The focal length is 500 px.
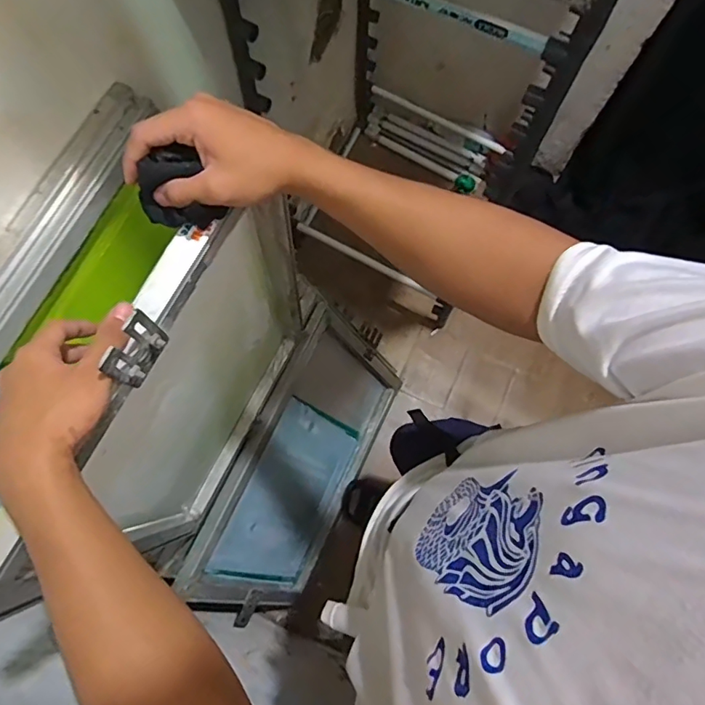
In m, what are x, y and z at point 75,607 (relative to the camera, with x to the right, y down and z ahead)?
(-0.168, 0.155, 0.304)

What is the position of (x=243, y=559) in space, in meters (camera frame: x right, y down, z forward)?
(-0.246, 0.468, 1.131)

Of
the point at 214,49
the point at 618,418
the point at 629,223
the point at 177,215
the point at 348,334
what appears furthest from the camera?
the point at 629,223

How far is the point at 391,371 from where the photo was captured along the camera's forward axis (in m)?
1.445

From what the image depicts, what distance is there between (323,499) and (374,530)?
720mm

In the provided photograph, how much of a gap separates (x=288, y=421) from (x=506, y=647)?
3.011 ft

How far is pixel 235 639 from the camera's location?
109.1cm

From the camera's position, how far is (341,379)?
1252mm

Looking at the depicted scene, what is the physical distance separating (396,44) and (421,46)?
2.86 inches

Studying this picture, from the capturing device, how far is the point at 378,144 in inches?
66.16

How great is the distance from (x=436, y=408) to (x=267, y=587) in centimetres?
66.9

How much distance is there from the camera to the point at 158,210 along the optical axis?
0.415 m

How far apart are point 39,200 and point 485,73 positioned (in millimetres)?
1235

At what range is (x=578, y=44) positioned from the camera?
0.606 meters

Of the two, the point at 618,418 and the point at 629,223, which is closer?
the point at 618,418

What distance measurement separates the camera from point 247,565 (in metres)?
1.144

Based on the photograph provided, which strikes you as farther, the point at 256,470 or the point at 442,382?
the point at 442,382

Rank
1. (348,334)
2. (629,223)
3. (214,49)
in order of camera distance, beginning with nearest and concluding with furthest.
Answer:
(214,49) < (348,334) < (629,223)

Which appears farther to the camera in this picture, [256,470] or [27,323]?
[256,470]

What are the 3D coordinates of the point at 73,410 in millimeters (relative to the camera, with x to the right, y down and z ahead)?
(-193, 40, 346)

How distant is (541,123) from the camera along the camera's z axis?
74.9 cm

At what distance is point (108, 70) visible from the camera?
65.1cm

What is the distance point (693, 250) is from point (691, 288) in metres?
1.347
